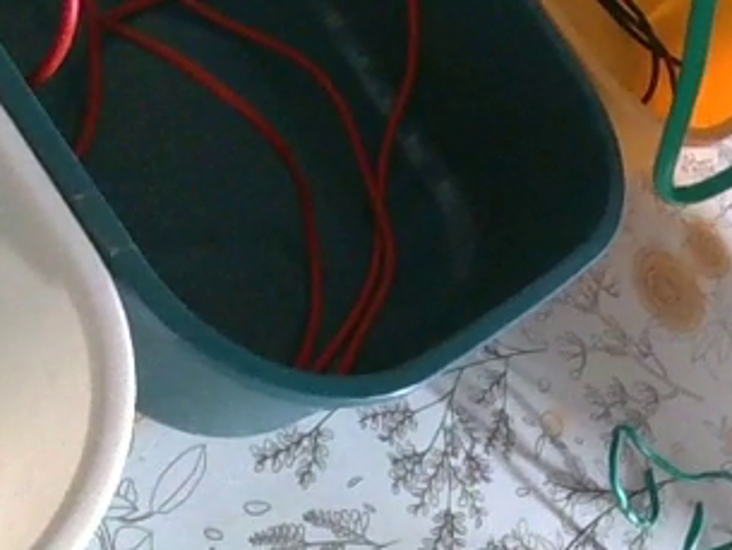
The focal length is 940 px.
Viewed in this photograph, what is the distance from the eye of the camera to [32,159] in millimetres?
176

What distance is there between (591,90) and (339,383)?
138 millimetres

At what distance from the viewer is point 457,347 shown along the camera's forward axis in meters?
0.206

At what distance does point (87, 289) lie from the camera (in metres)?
0.171

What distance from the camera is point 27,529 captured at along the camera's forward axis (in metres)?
0.167

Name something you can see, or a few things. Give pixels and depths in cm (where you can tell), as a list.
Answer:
- teal tray [534,253]: 27.3 cm
- orange tray [726,30]

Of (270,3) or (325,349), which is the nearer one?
(325,349)

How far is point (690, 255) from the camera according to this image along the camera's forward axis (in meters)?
0.381

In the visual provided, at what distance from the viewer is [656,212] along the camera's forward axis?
38.1cm

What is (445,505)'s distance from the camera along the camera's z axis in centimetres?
26.7

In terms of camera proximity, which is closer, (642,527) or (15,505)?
(15,505)

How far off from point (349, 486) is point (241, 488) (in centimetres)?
3.1

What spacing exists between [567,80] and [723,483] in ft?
0.532

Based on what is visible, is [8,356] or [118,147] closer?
[8,356]

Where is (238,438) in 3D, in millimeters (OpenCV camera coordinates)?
(-31, 41, 241)

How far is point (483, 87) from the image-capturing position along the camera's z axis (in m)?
0.296

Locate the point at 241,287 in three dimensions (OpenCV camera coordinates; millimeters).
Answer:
(-33, 3, 262)

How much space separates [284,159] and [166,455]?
97 millimetres
